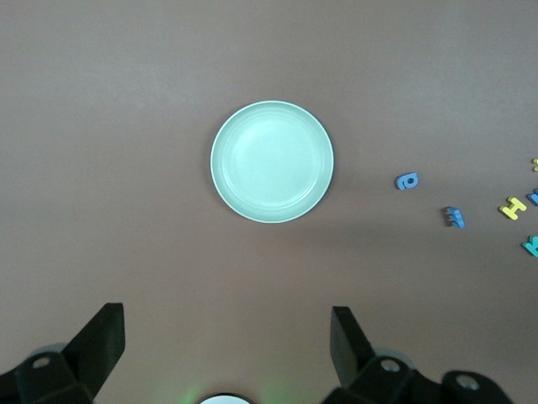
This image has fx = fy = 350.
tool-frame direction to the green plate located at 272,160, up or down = Up
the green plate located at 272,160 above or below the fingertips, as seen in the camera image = Above
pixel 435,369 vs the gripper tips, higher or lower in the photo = Lower
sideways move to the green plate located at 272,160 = Right by 45 millimetres
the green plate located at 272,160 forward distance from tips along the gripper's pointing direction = 435 millimetres
